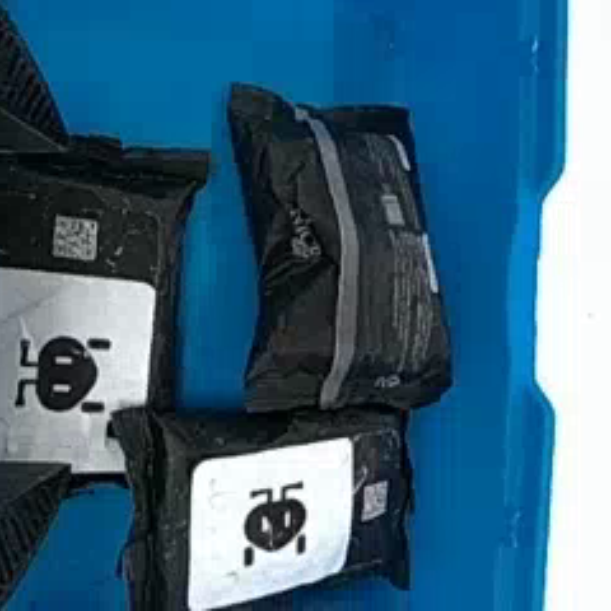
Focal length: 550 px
If a detector's box for the grey-striped package near (385, 255) landed squarely on the black package near (169, 255), is the box displaced to the right or left of where it belongs?
Answer: Left
If the arm carries something sideways from the grey-striped package near (385, 255) to the black package near (169, 255), which direction does it move across the picture, left or right?
Answer: Left
